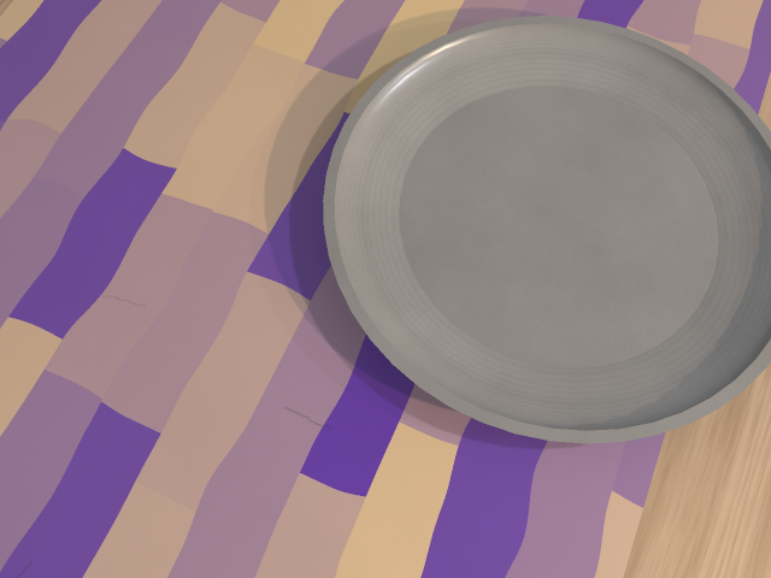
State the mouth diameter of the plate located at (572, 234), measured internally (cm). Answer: 17.4 centimeters
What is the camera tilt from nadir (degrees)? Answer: 23°
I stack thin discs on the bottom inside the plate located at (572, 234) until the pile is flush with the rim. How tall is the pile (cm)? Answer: 1.0 centimeters
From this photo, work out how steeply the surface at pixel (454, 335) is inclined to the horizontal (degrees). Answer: 14°
